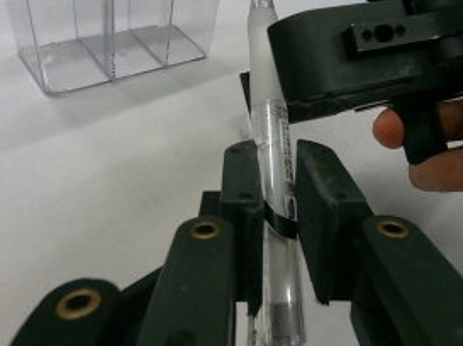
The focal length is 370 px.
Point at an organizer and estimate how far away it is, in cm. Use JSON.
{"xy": [112, 2], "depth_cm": 21.3}
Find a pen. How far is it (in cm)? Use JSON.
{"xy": [277, 328], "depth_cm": 8.3}
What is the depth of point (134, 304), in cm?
6.3
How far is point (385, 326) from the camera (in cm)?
6.3
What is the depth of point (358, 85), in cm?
10.7
